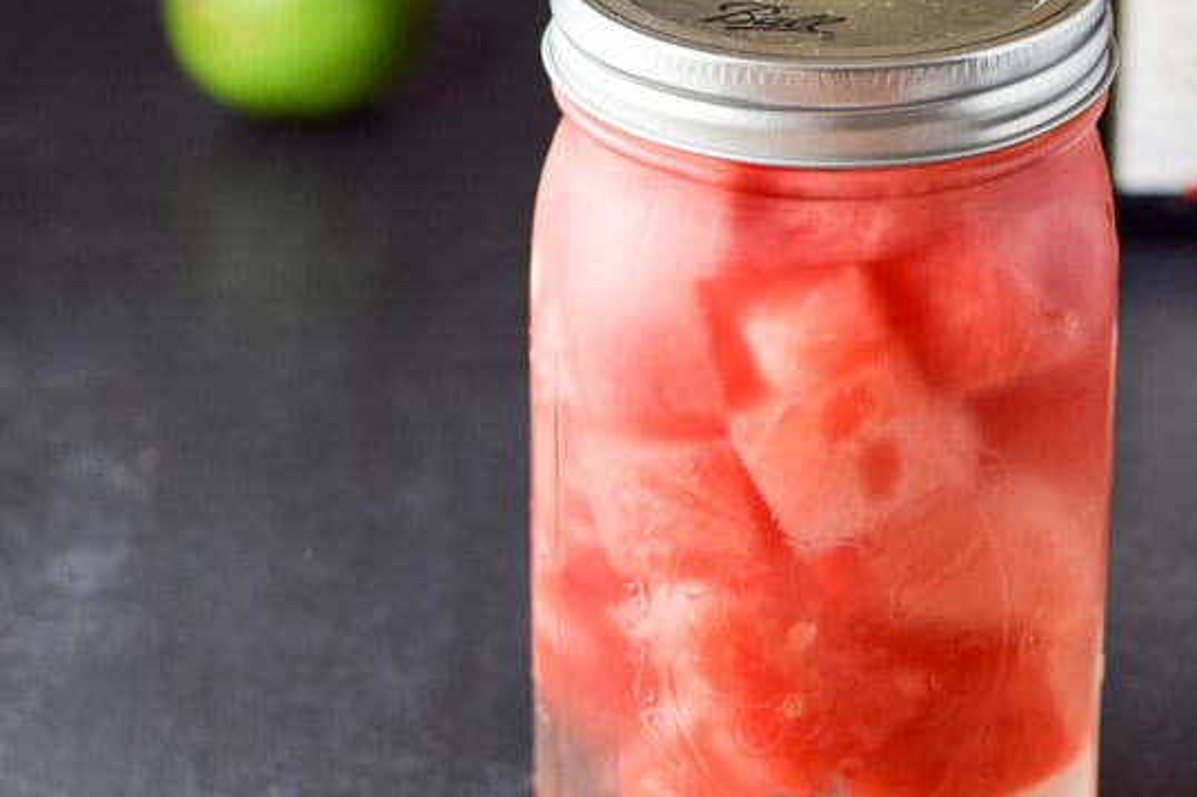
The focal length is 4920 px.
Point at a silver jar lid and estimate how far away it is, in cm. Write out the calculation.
Pixel: (828, 14)
Endpoints: (552, 10), (1111, 18)
Apparent size = √((1111 − 552)² + (18 − 10)²) = 559 px
True size ≈ 8.7 cm
Distance = focal length × true size ÷ apparent size = 4920 × 8.7 ÷ 559 = 76.6 cm
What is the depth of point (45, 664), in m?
0.903
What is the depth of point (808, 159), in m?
0.746
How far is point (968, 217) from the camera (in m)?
0.760
